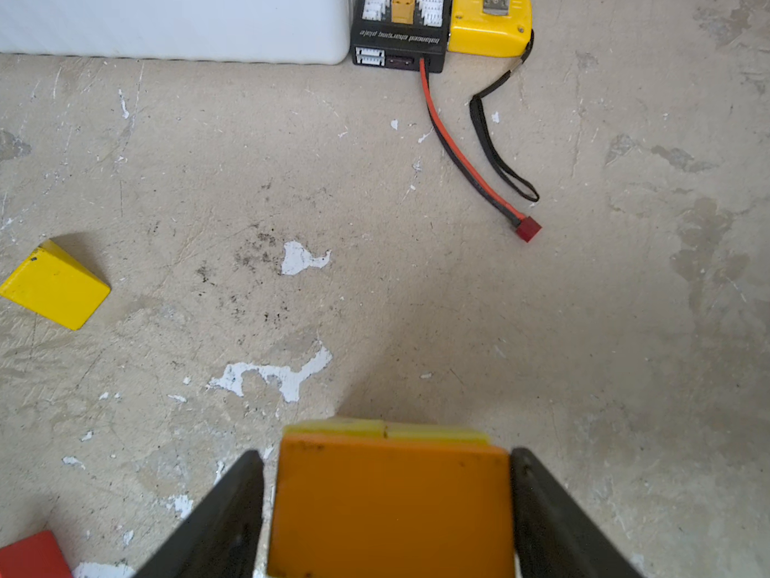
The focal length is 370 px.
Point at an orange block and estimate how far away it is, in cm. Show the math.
Position in the image: (391, 511)
Opposite edges: (274, 504), (512, 519)
Size in the image = sqrt((512 - 274)^2 + (519 - 504)^2) = 238 px
Real size: about 5.5 cm
Depth = focal length * real size / size in the image = 370 * 5.5 / 238 = 8.6 cm
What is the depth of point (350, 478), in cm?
8.8
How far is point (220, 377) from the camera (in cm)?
21.2
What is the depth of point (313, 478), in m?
0.088
